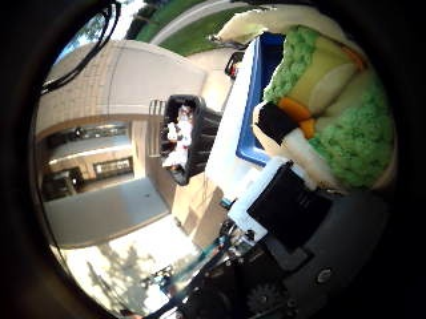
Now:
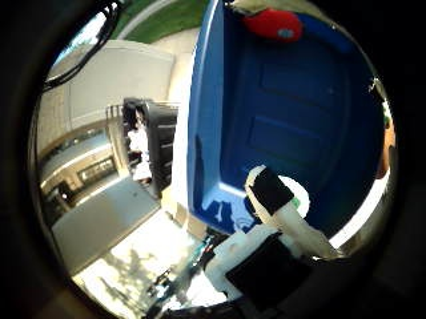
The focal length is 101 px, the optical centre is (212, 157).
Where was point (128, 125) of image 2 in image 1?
[169, 119]
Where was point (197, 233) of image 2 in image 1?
[203, 243]
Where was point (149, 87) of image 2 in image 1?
hidden
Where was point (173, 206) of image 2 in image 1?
[184, 211]
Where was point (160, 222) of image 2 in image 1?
[166, 227]
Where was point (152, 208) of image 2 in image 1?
[162, 211]
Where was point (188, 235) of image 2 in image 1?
[192, 245]
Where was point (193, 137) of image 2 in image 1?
[250, 102]
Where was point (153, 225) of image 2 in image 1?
[159, 228]
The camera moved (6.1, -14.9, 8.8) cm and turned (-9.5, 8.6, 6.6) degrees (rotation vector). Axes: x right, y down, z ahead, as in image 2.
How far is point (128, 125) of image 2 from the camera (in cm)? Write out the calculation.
Match in image 1: (169, 119)
Lens distortion: too large to triangulate
Estimated depth ≈ 49.2 cm
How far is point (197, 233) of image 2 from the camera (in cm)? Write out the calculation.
Match in image 1: (203, 243)
Lens distortion: too large to triangulate
Estimated depth ≈ 232.2 cm
